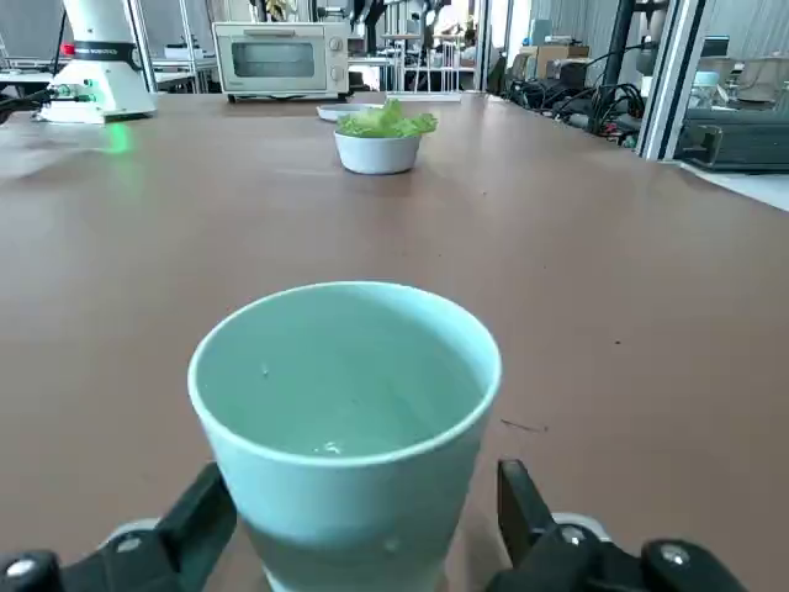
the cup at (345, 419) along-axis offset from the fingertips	1.2 cm
